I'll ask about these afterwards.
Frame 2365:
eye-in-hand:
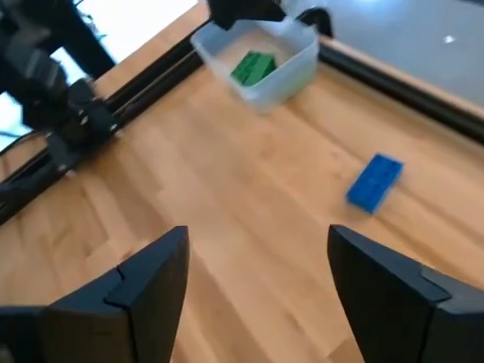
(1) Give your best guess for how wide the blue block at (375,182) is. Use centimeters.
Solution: 3.4 centimetres.
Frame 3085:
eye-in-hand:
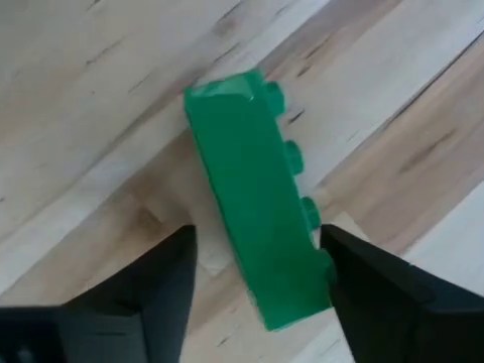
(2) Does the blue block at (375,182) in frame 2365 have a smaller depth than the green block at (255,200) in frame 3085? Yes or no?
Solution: No.
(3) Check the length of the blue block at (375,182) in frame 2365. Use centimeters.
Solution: 6.8 centimetres.
